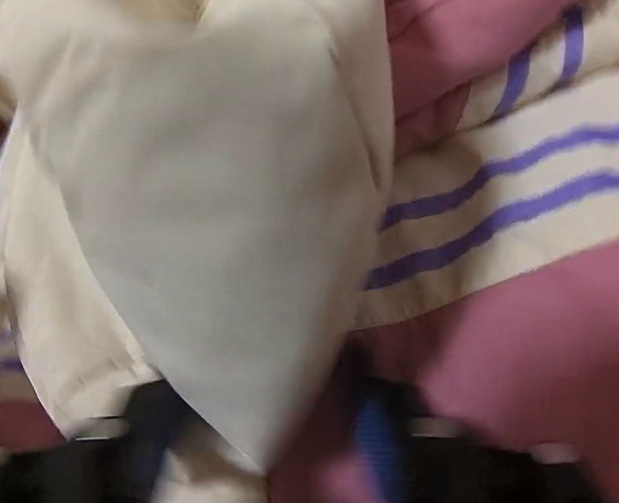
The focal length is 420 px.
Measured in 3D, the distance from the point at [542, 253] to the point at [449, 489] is 5.9cm.
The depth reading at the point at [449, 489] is 5.8cm.
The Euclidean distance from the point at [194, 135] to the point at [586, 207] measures 8.7cm.
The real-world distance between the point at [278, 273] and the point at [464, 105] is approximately 7.3cm.
